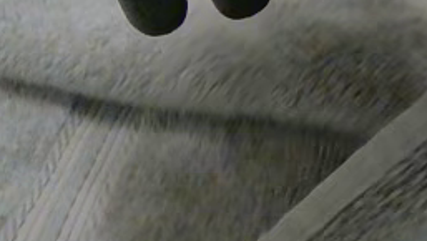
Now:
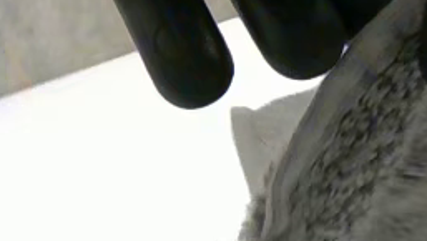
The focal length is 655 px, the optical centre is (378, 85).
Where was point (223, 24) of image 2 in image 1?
out of view
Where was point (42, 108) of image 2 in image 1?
out of view
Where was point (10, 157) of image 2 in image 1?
out of view
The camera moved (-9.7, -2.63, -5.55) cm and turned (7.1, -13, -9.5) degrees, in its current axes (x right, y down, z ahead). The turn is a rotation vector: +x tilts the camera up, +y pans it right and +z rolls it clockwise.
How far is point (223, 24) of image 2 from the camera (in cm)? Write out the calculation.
In image 1: out of view, so can't triangulate
Depth by eye ≈ 72.0 cm
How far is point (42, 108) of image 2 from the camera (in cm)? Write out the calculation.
In image 1: out of view, so can't triangulate
Depth by eye ≈ 63.1 cm
